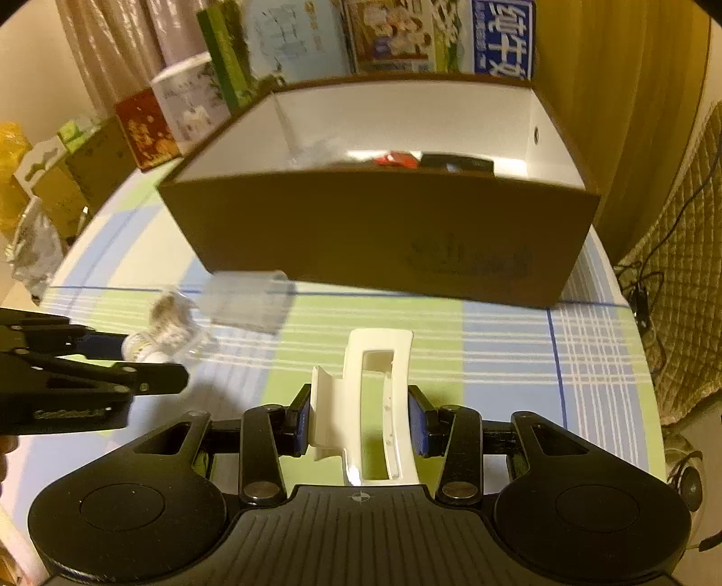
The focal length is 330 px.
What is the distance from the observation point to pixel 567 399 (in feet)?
0.672

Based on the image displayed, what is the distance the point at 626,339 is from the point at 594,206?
0.445 ft

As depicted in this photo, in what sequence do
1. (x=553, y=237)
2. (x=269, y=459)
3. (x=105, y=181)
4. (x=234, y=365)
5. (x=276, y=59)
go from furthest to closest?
(x=105, y=181) → (x=276, y=59) → (x=234, y=365) → (x=553, y=237) → (x=269, y=459)

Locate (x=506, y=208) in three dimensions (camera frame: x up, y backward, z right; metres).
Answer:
(0.063, -0.185, 0.089)

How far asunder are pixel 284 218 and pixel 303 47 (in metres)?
0.338

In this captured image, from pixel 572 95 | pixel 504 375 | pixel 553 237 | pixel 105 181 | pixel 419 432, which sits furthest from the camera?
pixel 105 181

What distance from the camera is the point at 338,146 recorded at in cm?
39.3

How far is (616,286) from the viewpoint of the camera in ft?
0.827

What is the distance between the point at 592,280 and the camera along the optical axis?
0.852 ft

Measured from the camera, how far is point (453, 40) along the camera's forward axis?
1.168 feet

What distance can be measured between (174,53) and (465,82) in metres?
1.484

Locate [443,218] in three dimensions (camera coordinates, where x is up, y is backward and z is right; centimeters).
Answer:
(6.0, -20.6, 5.4)

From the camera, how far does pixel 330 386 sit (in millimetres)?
133

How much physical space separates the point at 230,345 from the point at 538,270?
0.255 m

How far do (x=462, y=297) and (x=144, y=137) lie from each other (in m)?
0.645

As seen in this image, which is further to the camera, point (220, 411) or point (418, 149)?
point (418, 149)

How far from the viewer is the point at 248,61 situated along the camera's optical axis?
15.22 inches

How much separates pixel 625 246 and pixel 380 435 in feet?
2.935

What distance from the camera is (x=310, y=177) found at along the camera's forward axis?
0.203 m

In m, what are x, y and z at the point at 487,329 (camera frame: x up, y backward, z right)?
(-0.014, -0.251, 0.100)

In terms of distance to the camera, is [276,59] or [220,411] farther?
[276,59]

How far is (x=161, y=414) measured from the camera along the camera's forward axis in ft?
0.800

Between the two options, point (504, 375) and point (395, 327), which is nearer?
point (504, 375)
